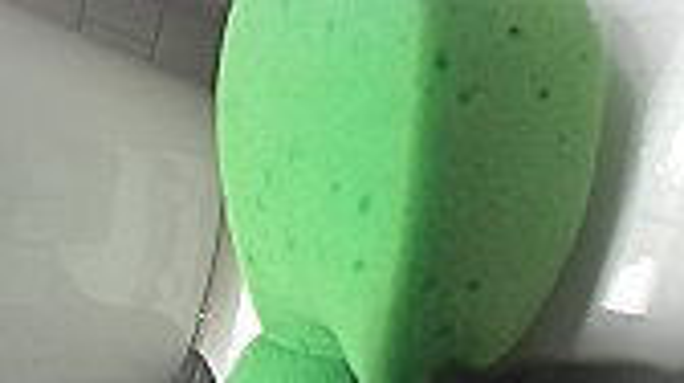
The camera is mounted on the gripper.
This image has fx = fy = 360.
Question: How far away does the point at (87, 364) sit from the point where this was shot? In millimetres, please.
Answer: 316

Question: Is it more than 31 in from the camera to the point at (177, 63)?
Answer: no

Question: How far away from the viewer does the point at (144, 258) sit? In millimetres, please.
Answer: 313

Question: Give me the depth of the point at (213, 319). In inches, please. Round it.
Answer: 14

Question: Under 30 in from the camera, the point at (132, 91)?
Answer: yes

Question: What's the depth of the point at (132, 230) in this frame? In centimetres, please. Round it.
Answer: 30

